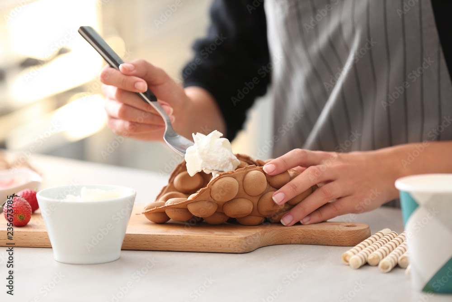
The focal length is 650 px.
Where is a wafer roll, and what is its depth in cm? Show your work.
Position in the image: (363, 245)
Endpoints: (341, 259), (388, 228)
Size in the image = √((388 − 341)² + (259 − 228)²) = 56 px
Physical size ≈ 5.2 cm
Depth = focal length × physical size / size in the image = 650 × 5.2 / 56 = 60.4 cm
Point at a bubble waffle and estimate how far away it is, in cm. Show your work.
Position in the image: (223, 195)
Endpoints: (146, 204), (315, 187)
Size in the image = √((315 − 146)² + (204 − 187)²) = 170 px
Physical size ≈ 16.7 cm
Depth = focal length × physical size / size in the image = 650 × 16.7 / 170 = 63.9 cm
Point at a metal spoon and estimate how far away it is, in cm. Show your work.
Position in the image: (146, 96)
Endpoints: (84, 26), (185, 149)
Size in the image = √((185 − 84)² + (149 − 26)²) = 159 px
Physical size ≈ 17.8 cm
Depth = focal length × physical size / size in the image = 650 × 17.8 / 159 = 72.8 cm
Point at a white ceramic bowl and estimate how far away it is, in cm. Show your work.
Position in the image: (85, 223)
Endpoints: (44, 220), (126, 227)
Size in the image = √((126 − 44)² + (227 − 220)²) = 82 px
Physical size ≈ 7.3 cm
Depth = focal length × physical size / size in the image = 650 × 7.3 / 82 = 57.9 cm
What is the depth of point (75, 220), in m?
0.57
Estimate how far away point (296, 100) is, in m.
0.97
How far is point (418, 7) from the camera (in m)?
0.80
